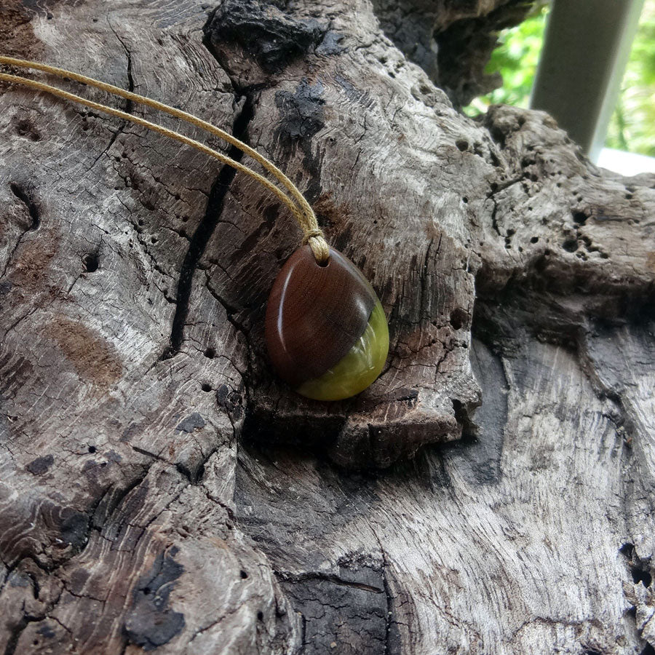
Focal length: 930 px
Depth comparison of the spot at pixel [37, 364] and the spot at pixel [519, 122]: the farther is the spot at pixel [519, 122].
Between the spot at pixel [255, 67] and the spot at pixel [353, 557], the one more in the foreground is the spot at pixel [353, 557].
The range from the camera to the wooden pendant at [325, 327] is 20.9 centimeters.
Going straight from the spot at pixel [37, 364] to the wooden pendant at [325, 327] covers 6.2 centimeters.
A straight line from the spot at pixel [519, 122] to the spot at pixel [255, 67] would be 8.4 centimeters long.
